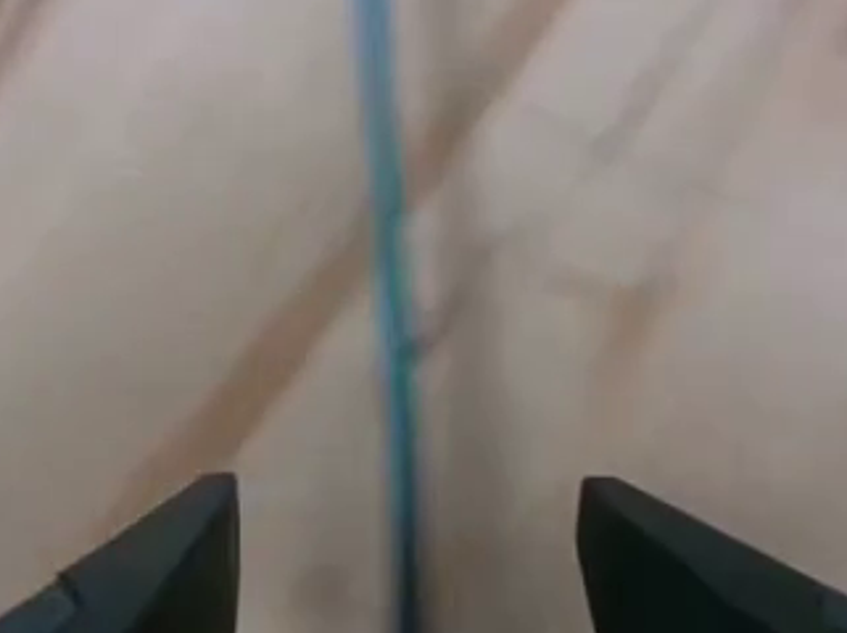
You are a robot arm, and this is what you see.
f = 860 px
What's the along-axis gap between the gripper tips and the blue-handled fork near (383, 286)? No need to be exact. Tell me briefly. 17 mm or so.
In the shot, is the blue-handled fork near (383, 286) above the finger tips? Yes.
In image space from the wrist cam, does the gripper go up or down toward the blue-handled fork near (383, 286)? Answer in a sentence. Go up.
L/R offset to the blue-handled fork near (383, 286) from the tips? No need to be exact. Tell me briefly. About 6 mm to the left, I think.
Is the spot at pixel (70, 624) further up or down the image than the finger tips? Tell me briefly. In the image, the spot at pixel (70, 624) appears further down.
